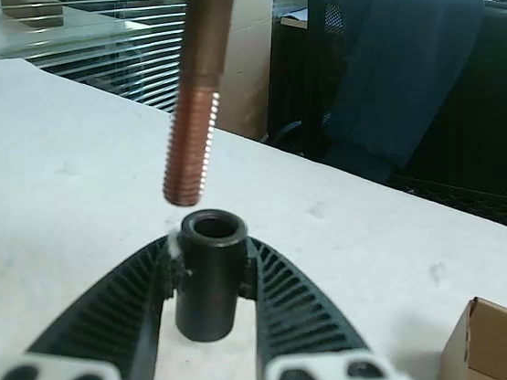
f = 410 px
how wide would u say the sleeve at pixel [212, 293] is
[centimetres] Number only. 2.1
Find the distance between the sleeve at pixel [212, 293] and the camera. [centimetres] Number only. 12.4
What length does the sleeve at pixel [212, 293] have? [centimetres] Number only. 4.2
